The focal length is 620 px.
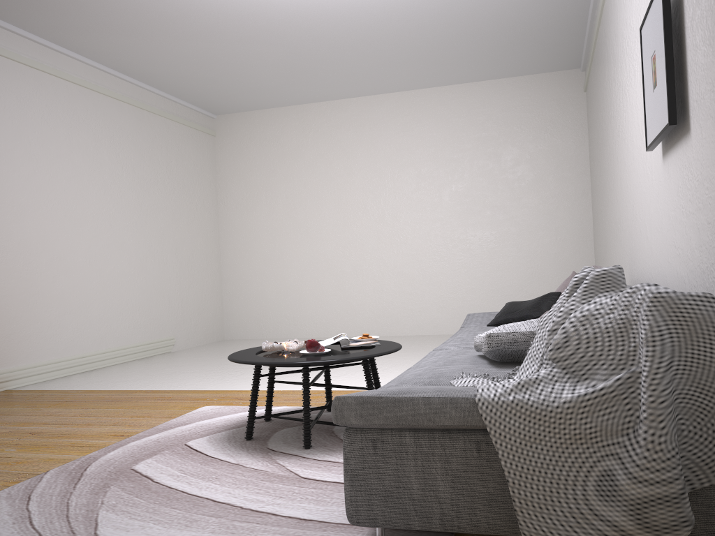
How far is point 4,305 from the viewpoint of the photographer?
5.32m

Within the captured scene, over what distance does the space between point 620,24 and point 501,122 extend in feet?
12.3

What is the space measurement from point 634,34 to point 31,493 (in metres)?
3.78

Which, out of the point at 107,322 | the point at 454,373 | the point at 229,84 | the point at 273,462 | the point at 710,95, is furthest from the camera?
the point at 229,84

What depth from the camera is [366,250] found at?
8291 millimetres

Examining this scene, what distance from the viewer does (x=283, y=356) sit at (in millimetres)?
3204

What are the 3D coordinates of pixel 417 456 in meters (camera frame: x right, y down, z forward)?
(0.10, 0.54, 1.76)

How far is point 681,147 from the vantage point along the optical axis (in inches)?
96.9

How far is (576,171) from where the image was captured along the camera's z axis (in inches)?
298

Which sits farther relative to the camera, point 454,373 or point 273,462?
point 273,462

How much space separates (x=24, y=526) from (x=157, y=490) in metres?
0.47

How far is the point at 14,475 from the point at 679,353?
2847mm

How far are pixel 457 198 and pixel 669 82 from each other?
5639mm

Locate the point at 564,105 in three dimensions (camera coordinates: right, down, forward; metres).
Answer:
(2.24, -2.00, 7.61)

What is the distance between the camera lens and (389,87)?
794 cm

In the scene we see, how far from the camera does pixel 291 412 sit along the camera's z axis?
3.31 meters

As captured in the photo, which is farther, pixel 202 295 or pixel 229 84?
pixel 202 295

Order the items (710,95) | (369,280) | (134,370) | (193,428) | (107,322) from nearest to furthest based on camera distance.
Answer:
1. (710,95)
2. (193,428)
3. (134,370)
4. (107,322)
5. (369,280)

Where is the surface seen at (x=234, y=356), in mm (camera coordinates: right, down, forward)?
(-781, 463, 3267)

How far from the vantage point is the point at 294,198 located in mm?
8555

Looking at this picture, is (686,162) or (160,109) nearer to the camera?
(686,162)

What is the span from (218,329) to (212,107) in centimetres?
307

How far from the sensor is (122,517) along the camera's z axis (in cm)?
223
